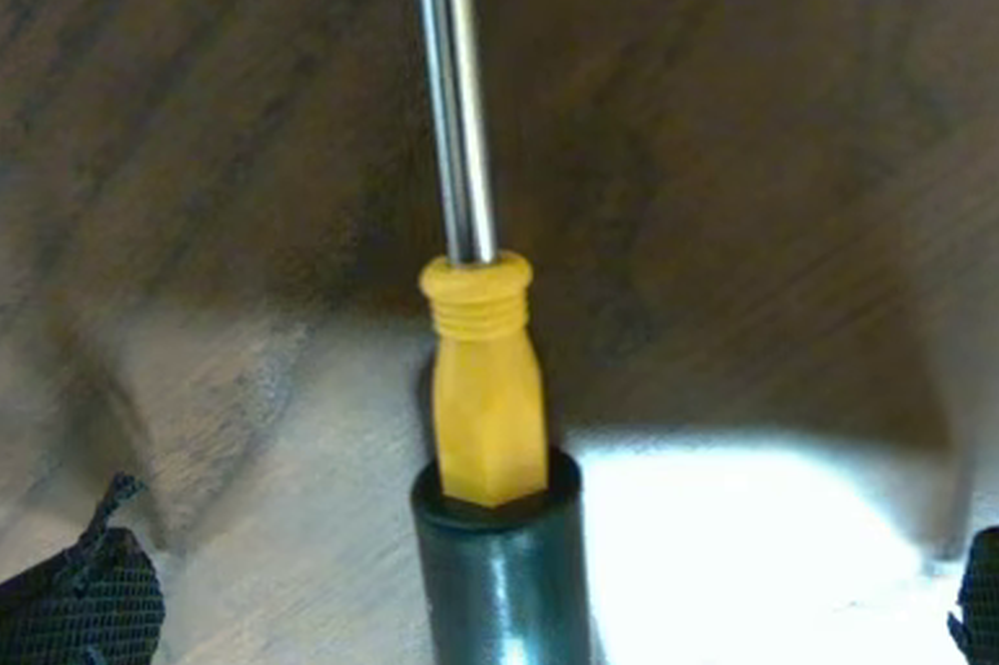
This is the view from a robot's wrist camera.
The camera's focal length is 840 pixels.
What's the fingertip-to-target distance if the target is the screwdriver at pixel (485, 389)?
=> 30 mm
